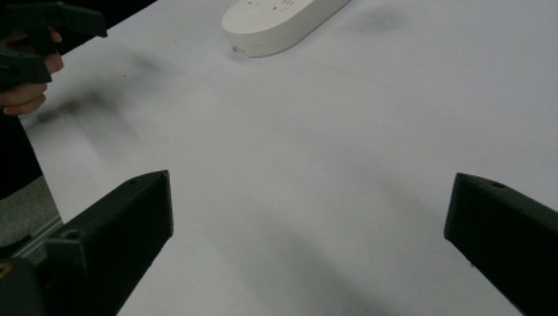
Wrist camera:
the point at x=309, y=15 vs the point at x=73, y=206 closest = point at x=73, y=206
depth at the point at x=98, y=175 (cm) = 26.5
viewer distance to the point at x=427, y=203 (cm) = 16.9
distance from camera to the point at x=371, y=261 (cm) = 15.8
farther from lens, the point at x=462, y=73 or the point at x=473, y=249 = point at x=462, y=73
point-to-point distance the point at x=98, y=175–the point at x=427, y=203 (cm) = 27.4
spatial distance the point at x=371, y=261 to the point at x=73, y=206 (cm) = 24.9
